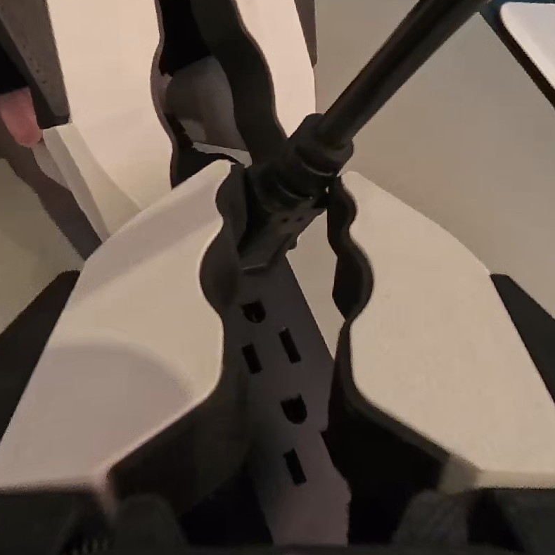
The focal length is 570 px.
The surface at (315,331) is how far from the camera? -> Approximately 17.2cm.
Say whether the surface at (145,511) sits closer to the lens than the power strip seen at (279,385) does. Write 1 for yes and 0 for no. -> 1
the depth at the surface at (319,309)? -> Roughly 20.4cm.
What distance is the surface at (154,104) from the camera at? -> Approximately 13.7cm.
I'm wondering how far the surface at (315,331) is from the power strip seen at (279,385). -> Close to 2.2cm.
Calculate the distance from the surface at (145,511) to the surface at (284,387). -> roughly 9.5cm
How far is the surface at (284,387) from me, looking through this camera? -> Its depth is about 15.8cm.
